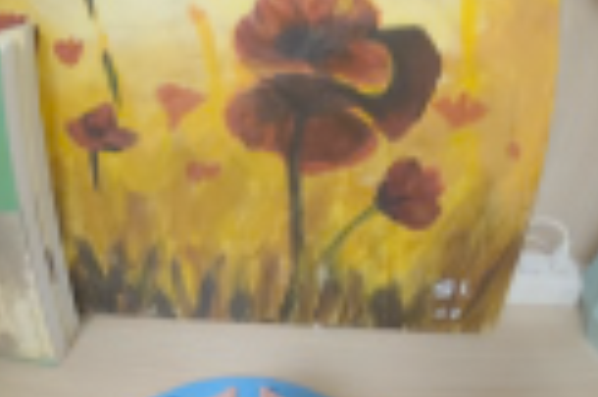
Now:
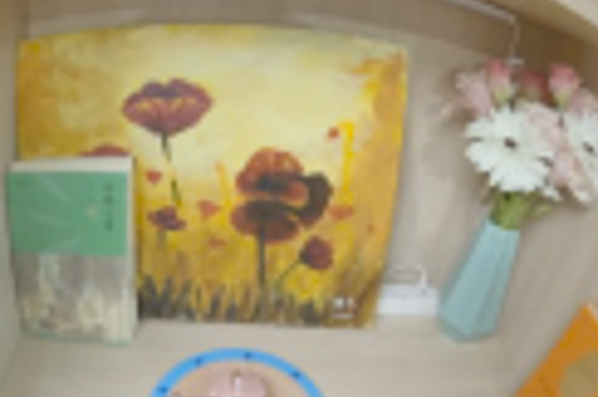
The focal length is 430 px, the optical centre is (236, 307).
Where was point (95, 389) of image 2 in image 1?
out of view
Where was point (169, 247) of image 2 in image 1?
[110, 185]
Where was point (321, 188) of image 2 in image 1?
[419, 57]
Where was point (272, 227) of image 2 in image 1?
[316, 137]
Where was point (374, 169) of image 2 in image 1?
[519, 33]
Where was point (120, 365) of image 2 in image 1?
out of view
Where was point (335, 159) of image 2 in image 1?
[445, 1]
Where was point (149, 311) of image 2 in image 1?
[94, 302]
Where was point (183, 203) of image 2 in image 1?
[128, 95]
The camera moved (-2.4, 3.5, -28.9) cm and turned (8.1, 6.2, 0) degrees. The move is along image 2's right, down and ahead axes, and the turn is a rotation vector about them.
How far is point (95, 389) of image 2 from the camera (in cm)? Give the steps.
In image 1: out of view, so can't triangulate
Estimated depth ≈ 51.3 cm
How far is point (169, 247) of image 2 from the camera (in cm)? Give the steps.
In image 1: (110, 185)
Lens distortion: too large to triangulate
Estimated depth ≈ 55.6 cm
